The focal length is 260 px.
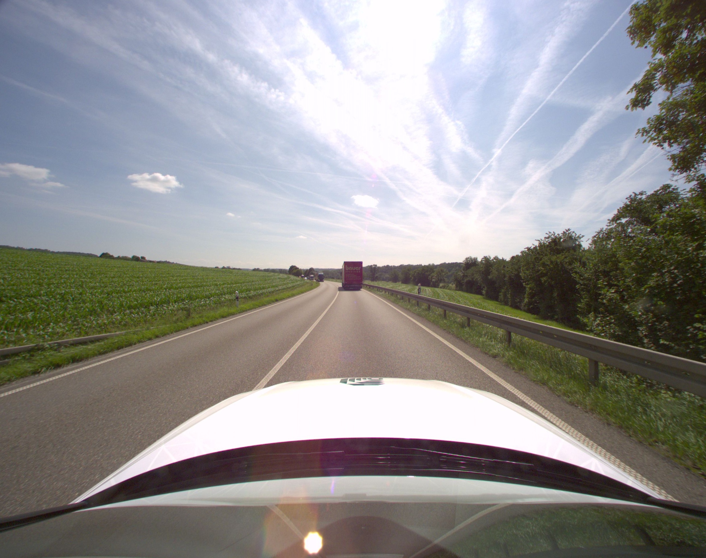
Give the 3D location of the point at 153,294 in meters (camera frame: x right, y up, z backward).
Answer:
(-17.49, -1.41, -22.60)

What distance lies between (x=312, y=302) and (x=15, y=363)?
13.3 m

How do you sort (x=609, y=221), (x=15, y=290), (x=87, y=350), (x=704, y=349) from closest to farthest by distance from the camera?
(x=704, y=349) < (x=87, y=350) < (x=609, y=221) < (x=15, y=290)

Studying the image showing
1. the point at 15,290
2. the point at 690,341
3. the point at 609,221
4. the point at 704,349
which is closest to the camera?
the point at 704,349

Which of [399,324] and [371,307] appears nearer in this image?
[399,324]

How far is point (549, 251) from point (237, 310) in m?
34.3

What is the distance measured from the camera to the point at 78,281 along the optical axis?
81.2 feet

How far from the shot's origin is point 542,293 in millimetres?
33194

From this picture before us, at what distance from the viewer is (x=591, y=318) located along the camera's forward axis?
6.54m

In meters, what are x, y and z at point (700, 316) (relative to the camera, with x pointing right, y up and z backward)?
(5.28, -0.59, -4.07)

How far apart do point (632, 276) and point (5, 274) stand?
42.1 m

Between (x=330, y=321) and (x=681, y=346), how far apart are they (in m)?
8.22

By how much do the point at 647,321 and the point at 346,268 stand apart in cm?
3127

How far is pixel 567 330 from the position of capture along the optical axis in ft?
13.0

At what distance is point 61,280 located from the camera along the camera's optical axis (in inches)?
980

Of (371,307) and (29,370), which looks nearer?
(29,370)

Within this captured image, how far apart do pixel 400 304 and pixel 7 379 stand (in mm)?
13609

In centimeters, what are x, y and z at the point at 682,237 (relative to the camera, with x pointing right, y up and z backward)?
(563, 69, -459)

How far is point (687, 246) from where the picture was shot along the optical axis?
185 inches

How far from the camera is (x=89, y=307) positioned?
14969 mm

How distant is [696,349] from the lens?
4.11 metres

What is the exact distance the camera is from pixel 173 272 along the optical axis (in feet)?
173

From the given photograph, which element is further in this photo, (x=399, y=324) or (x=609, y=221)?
(x=609, y=221)
